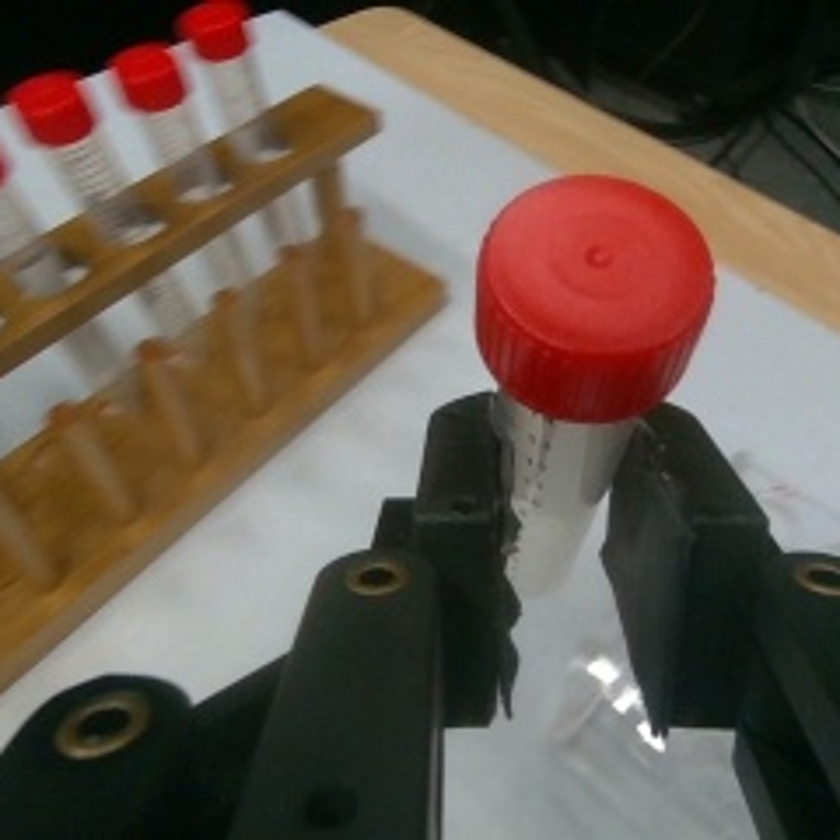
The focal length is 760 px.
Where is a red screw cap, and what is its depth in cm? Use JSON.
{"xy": [47, 99], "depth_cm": 20.8}
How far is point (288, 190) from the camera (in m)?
0.298
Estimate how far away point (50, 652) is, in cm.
24.5
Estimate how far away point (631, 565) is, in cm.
9.0
